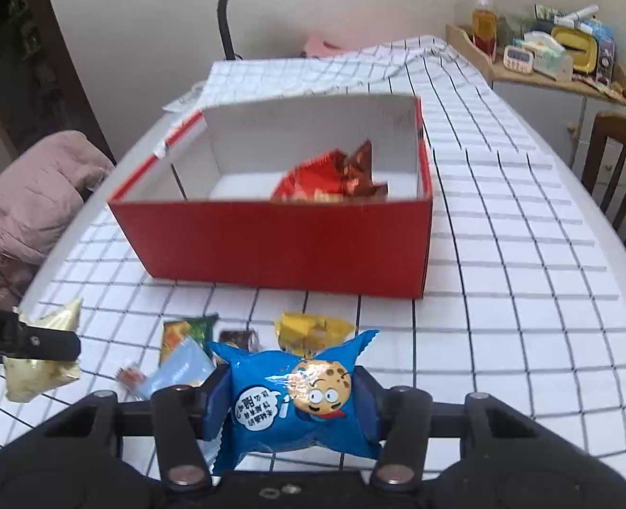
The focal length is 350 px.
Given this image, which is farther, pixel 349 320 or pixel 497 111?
pixel 497 111

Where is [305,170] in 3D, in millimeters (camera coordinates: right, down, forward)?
(-6, -75, 311)

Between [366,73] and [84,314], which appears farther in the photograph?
[366,73]

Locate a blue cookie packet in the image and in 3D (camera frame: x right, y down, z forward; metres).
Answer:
(300,402), at (-0.004, 0.053, 0.121)

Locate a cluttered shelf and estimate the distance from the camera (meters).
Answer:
(552, 61), 0.640 meters

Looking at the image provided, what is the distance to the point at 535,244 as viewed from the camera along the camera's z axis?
0.324m

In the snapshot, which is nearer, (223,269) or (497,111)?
(223,269)

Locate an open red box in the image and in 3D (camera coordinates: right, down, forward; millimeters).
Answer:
(281,247), at (-25, -6, 278)

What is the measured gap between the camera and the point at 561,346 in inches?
9.38

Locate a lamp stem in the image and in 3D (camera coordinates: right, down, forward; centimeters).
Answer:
[222, 18], at (-22.4, -62.8, 76.1)

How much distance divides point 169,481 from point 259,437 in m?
0.072

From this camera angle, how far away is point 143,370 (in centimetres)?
27.7

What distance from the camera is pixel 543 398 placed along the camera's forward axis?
8.32 inches

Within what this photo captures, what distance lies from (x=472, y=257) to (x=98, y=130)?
9.557ft

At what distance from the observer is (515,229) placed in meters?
0.343

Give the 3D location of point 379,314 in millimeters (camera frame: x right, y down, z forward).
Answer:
(56, 49, 291)

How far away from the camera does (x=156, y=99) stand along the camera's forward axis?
1.074m

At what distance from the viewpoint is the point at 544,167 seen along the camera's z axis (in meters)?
0.421

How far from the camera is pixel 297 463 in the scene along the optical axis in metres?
0.210

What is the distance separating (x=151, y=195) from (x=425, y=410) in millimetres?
346

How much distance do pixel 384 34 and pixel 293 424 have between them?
43.43 inches

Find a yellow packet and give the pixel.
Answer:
[312, 333]

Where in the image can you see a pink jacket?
(29, 204)
